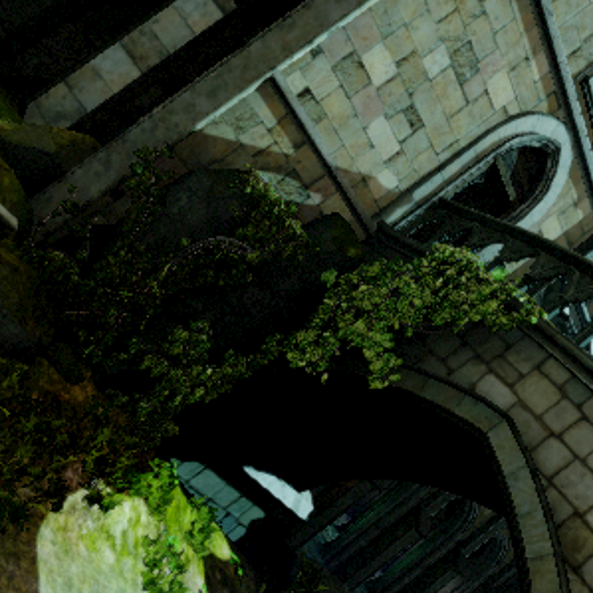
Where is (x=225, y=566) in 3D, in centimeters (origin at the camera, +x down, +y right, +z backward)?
(486, -122, -1202)

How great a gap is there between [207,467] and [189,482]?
0.42 metres

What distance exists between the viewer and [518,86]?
1094 centimetres

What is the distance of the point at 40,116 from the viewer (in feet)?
34.5

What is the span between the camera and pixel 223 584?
1166cm

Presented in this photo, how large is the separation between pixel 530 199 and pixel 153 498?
8830mm

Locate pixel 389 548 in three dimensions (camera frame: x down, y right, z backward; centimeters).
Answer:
(711, 276, -1836)

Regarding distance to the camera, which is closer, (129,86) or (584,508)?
(584,508)

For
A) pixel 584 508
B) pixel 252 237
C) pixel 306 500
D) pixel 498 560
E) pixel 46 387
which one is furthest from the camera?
pixel 498 560

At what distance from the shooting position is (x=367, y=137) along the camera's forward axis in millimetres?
10456

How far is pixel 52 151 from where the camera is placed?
9.36 meters

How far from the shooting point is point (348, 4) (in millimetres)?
9082

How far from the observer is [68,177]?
30.6 ft

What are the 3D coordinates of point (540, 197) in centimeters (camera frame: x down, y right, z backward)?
(-204, 499, -1238)

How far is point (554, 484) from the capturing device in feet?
22.8

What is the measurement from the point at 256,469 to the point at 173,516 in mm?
1794

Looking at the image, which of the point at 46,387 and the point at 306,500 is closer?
the point at 46,387

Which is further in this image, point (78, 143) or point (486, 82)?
point (486, 82)

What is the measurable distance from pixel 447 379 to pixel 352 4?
5.58m

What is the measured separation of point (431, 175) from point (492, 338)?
3.84 metres

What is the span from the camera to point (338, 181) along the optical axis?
1056 centimetres

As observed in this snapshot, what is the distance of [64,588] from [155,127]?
5969 mm

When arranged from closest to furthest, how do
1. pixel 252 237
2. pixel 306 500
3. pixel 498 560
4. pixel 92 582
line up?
1. pixel 92 582
2. pixel 252 237
3. pixel 306 500
4. pixel 498 560
